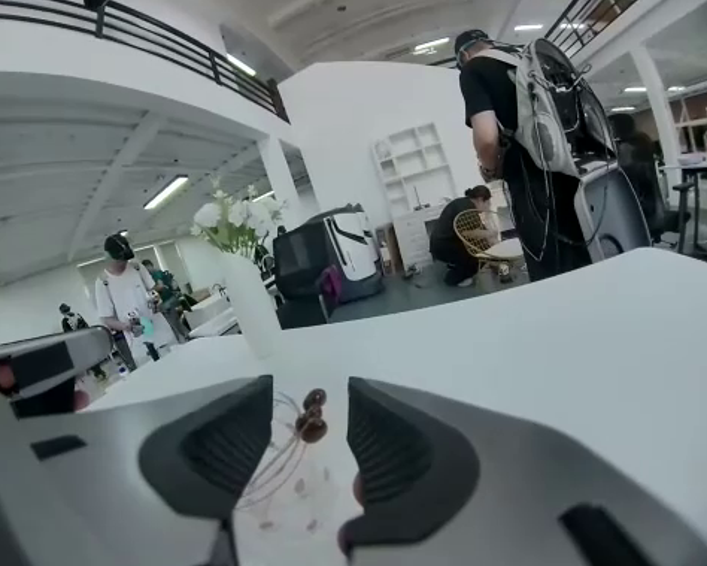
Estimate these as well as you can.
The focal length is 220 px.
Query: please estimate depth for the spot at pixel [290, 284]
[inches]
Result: 68
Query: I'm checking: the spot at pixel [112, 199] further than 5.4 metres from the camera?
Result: no
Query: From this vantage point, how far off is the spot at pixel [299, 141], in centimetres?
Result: 342
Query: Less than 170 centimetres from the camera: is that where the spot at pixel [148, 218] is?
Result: no
